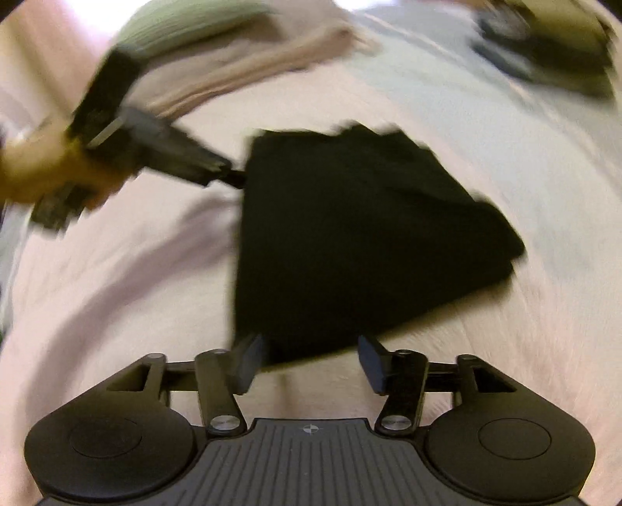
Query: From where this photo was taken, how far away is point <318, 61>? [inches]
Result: 20.1 inches
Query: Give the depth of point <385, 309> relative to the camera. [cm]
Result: 19.6 centimeters
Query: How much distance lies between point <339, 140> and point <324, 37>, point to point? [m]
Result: 0.352 meters
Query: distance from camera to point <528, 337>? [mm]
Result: 180 millimeters
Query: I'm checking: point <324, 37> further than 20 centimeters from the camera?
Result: yes
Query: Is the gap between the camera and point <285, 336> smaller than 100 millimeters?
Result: no
